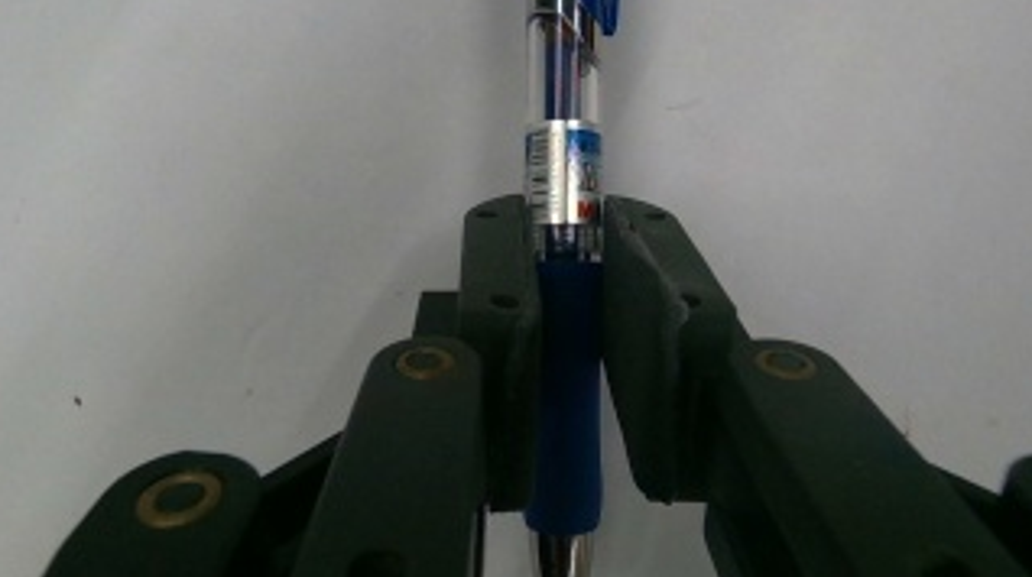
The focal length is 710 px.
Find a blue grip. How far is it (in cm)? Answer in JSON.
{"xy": [559, 513], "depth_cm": 10.1}
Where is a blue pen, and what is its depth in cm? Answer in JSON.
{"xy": [585, 1], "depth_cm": 10.2}
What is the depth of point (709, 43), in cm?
13.0
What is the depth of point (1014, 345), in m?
0.127
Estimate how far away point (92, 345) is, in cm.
11.5
